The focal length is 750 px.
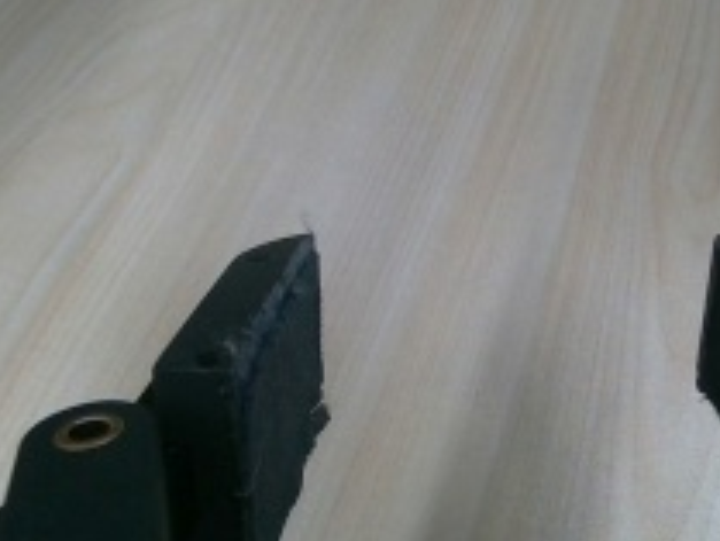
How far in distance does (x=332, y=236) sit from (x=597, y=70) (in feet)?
0.322

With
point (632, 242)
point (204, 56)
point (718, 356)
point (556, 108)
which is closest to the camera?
point (718, 356)

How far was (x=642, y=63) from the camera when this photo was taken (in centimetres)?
22.2

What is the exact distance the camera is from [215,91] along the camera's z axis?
228mm

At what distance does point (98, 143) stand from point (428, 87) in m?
0.097

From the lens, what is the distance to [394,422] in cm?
17.2

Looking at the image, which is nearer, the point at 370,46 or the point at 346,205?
the point at 346,205

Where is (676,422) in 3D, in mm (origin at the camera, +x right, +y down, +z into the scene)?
(73, 35, 166)

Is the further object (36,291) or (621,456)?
(36,291)

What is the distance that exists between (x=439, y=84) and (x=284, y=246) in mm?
139

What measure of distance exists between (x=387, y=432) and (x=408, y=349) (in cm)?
2.1

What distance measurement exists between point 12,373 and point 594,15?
0.196 metres

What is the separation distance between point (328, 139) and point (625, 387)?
0.106 meters

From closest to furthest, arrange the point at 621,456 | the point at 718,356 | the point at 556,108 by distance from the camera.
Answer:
the point at 718,356 < the point at 621,456 < the point at 556,108

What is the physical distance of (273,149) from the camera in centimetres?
21.5

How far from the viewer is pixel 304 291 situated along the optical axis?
0.094 meters

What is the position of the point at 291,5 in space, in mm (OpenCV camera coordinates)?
(-22, -87, 245)

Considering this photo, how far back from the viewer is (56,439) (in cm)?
7.0

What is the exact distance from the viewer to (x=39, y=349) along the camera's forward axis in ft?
0.622

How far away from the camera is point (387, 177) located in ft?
0.680

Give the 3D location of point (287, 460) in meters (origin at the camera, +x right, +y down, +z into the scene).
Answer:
(-0.008, 0.021, 0.087)

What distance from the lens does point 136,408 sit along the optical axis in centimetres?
7.3

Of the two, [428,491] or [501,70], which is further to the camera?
[501,70]
